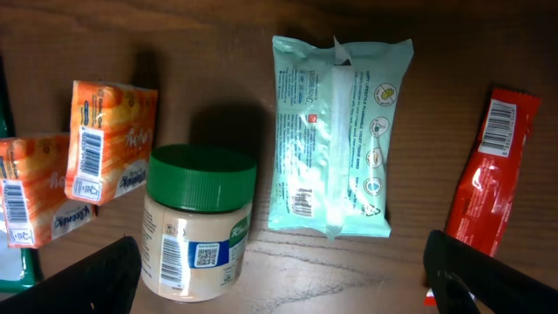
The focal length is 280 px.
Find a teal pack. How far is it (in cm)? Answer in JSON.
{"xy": [337, 82], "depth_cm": 16.4}
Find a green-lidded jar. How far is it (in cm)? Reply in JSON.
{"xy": [202, 175], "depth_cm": 14.9}
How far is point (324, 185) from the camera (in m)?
0.183
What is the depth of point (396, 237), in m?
0.205
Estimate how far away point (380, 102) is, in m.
0.161
